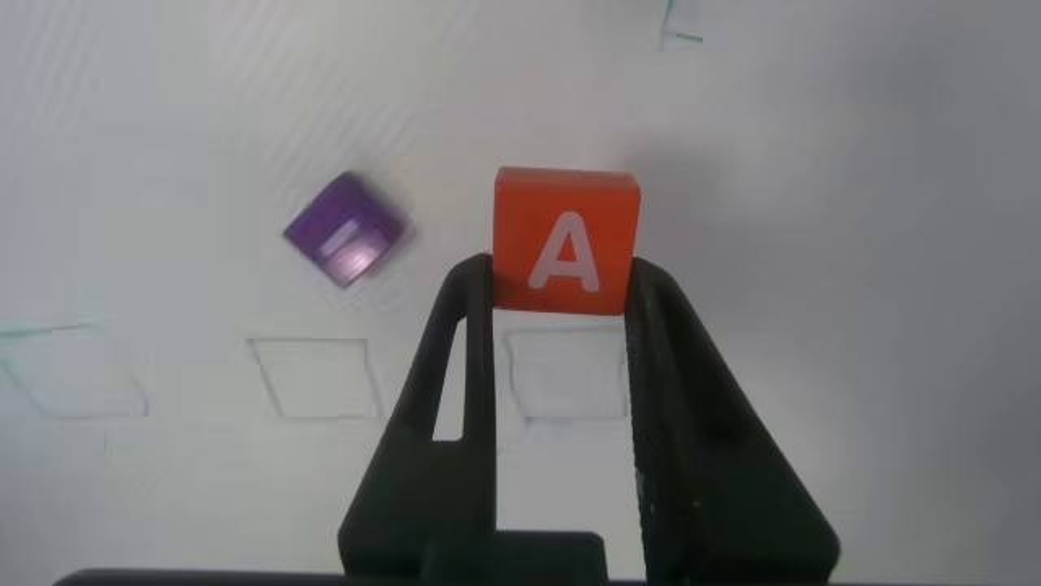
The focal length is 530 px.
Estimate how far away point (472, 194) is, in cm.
19.4
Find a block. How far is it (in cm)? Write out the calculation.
Position in the image: (566, 241)
Edge pixels: (561, 311), (569, 170)
Apparent size = √((569 − 561)² + (311 − 170)²) = 141 px
Physical size ≈ 3.2 cm
Depth = focal length × physical size ÷ apparent size = 530 × 3.2 ÷ 141 = 12.0 cm
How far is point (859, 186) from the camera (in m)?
0.18
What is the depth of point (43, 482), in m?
0.28
